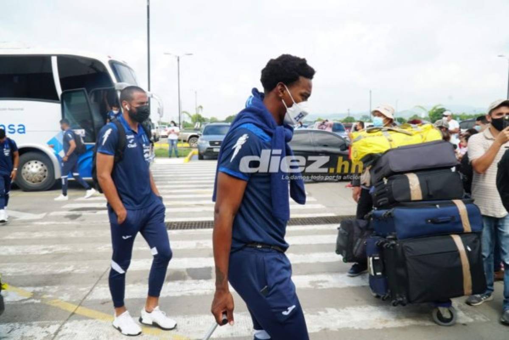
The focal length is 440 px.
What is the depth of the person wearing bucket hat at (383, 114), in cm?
494.9
